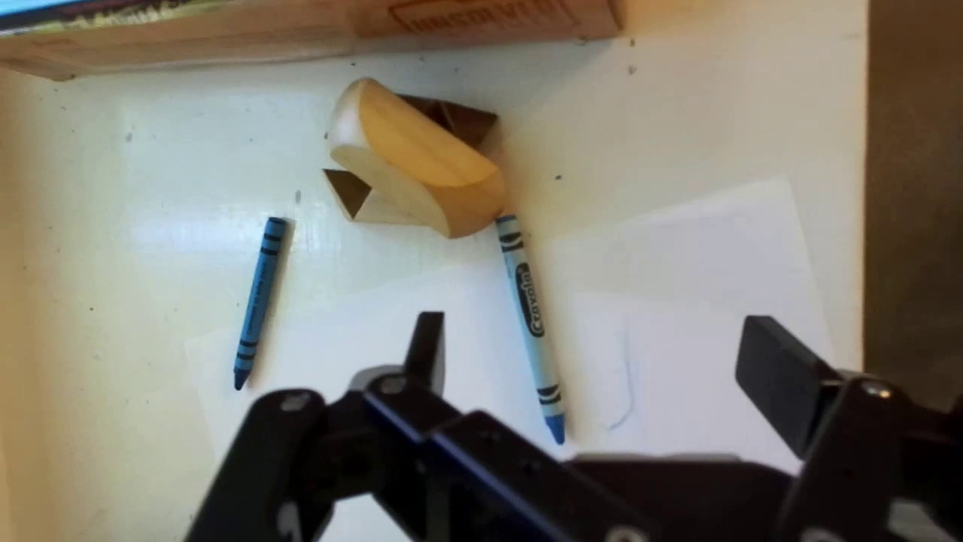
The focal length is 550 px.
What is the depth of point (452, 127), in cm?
20.1
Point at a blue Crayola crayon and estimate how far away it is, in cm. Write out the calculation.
Position in the image: (509, 232)
Edge pixels: (505, 215), (561, 443)
Size in pixels = √((561 − 505)² + (443 − 215)²) = 235 px
True size ≈ 9.0 cm
Depth = focal length × true size ÷ size in pixels = 550 × 9.0 ÷ 235 = 21.1 cm
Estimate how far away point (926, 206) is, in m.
1.05
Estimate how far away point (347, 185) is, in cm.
21.9
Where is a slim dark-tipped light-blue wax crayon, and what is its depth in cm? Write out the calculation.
Position in the image: (275, 226)
Edge pixels: (237, 389), (277, 218)
Size in pixels = √((277 − 237)² + (389 − 218)²) = 176 px
True size ≈ 8.5 cm
Depth = focal length × true size ÷ size in pixels = 550 × 8.5 ÷ 176 = 26.6 cm
